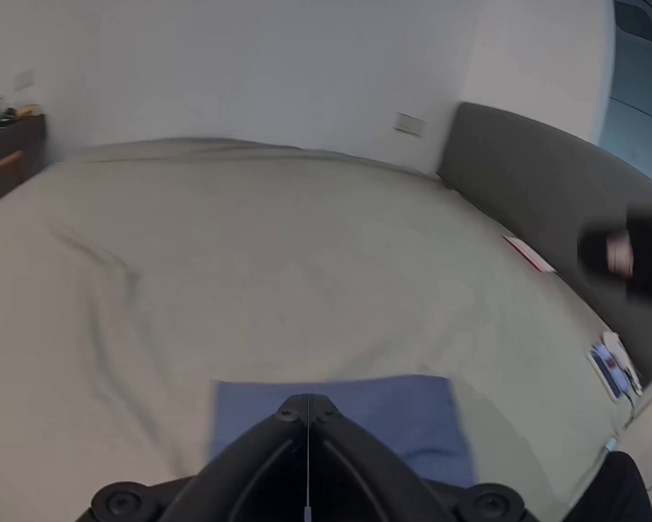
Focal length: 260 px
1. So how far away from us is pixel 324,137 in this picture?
about 126.2 cm
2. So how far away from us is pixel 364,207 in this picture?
about 73.1 cm
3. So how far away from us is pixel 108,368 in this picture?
about 20.2 cm
